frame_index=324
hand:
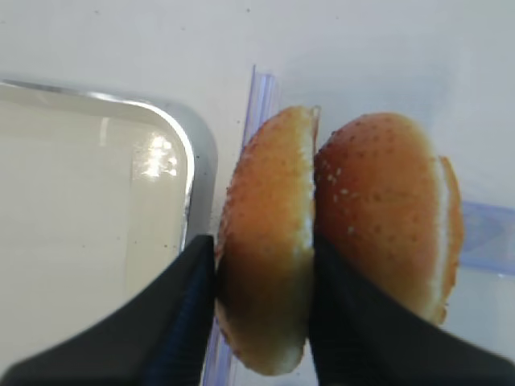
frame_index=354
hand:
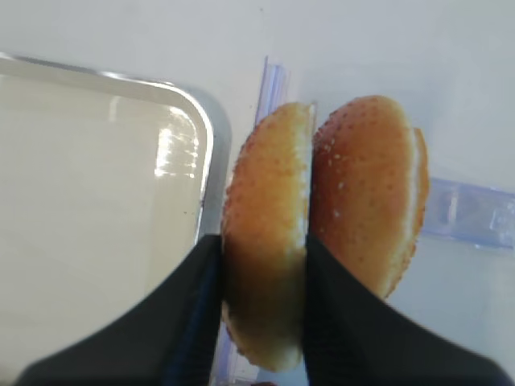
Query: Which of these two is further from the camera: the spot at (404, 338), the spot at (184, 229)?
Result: The spot at (184, 229).
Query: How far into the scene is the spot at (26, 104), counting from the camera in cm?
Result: 22.9 cm.
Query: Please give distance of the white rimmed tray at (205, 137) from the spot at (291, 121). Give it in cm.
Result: 11.3 cm.
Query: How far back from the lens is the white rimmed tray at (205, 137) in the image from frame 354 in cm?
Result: 22.7 cm.
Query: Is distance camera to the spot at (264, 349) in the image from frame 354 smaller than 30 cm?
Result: Yes.
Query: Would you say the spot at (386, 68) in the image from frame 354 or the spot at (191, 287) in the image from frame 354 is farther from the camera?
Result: The spot at (386, 68) in the image from frame 354.
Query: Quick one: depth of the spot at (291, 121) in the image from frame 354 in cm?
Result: 12.2 cm.
